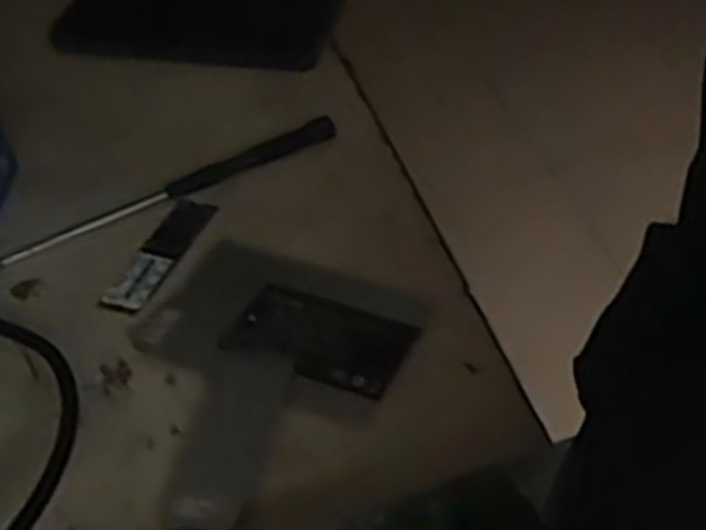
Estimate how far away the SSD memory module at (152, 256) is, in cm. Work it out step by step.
Edges: (200, 203), (116, 310)
True size ≈ 6.4 cm
Size in the image = √((200 − 116)² + (310 − 203)²) = 136 px
Focal length ≈ 1090 px
Distance = focal length × true size ÷ size in the image = 1090 × 6.4 ÷ 136 = 51.3 cm
